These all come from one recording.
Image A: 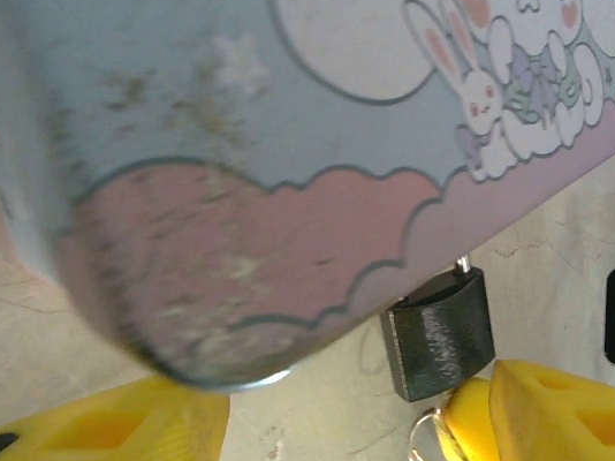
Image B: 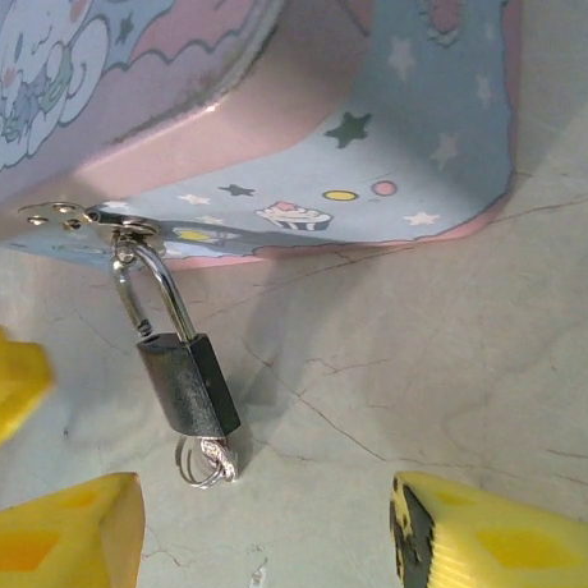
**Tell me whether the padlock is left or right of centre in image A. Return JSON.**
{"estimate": "right"}

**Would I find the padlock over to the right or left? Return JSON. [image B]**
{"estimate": "left"}

